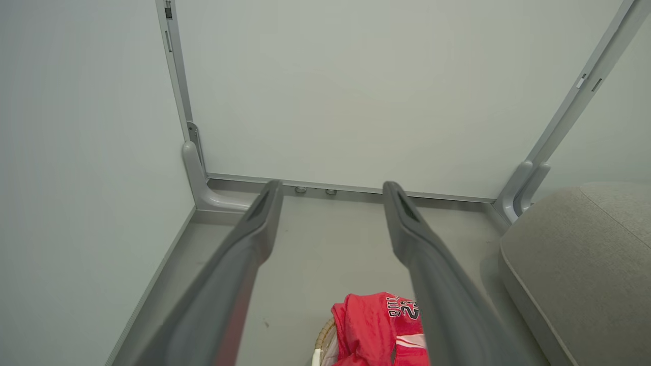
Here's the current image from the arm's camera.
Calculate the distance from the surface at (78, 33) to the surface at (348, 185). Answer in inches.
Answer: 25
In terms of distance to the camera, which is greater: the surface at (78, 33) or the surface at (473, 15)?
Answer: surface at (473, 15)
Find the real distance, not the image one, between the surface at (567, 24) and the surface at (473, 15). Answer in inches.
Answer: 9
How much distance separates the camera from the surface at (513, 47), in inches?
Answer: 21
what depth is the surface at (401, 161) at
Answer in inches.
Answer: 28
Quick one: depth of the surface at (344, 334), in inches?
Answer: 14
